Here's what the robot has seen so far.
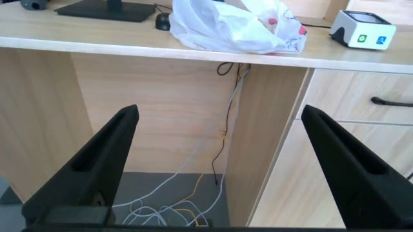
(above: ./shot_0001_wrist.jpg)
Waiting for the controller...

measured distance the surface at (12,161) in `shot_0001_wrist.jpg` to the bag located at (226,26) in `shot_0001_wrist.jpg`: 75 centimeters
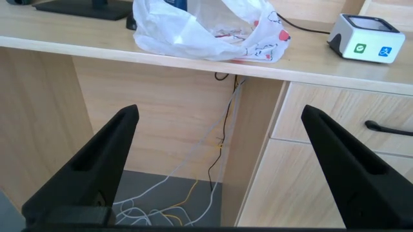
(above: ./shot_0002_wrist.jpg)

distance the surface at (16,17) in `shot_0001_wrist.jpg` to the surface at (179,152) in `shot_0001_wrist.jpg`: 89 centimeters
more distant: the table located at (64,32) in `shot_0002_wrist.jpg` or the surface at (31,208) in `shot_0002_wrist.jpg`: the table located at (64,32) in `shot_0002_wrist.jpg`
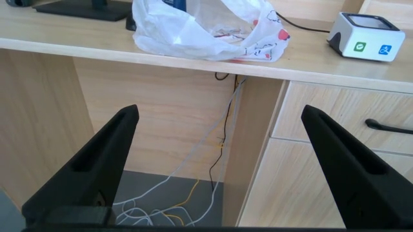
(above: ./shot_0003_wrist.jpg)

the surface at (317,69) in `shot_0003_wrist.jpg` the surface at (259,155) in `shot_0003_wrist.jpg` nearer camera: the surface at (317,69) in `shot_0003_wrist.jpg`
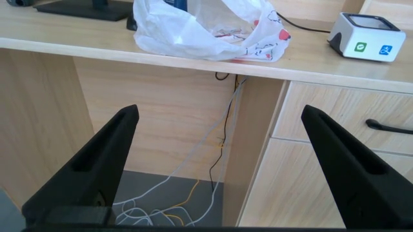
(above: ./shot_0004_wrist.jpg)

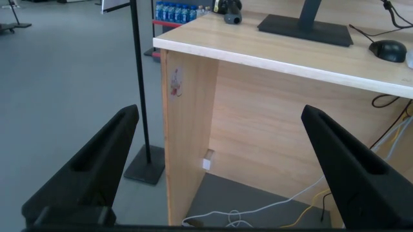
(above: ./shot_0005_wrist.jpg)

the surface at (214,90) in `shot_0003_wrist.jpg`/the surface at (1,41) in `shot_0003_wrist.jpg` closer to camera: the surface at (1,41) in `shot_0003_wrist.jpg`
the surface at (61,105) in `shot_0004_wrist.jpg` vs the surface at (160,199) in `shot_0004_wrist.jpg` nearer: the surface at (61,105) in `shot_0004_wrist.jpg`
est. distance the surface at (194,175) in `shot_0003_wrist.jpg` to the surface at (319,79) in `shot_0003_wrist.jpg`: 103 centimeters
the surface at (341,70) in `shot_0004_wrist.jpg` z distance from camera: 36 centimeters
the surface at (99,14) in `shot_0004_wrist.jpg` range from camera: 53 centimeters
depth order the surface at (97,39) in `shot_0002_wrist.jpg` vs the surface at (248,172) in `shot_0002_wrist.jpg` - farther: the surface at (248,172) in `shot_0002_wrist.jpg`
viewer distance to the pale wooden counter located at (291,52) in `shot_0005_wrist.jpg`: 42 centimeters
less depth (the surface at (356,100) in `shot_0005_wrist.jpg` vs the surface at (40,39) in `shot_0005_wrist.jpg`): the surface at (356,100) in `shot_0005_wrist.jpg`
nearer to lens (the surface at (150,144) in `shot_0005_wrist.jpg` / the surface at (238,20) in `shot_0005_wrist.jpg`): the surface at (238,20) in `shot_0005_wrist.jpg`
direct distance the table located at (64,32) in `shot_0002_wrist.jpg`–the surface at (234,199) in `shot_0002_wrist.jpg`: 66 centimeters
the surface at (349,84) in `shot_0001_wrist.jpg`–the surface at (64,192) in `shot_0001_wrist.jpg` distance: 54 centimeters
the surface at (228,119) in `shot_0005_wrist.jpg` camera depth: 105 centimeters
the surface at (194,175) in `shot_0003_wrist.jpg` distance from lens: 126 centimeters
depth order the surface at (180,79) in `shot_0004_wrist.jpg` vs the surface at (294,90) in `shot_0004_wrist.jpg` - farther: the surface at (180,79) in `shot_0004_wrist.jpg`
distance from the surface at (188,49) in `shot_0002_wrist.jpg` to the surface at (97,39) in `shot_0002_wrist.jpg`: 22 centimeters
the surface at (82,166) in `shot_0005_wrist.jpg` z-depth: 8 centimeters
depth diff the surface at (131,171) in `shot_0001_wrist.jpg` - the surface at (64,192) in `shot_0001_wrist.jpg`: 122 centimeters
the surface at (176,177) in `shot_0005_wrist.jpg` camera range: 77 centimeters
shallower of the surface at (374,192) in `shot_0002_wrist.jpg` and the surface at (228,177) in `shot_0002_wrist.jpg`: the surface at (374,192) in `shot_0002_wrist.jpg`
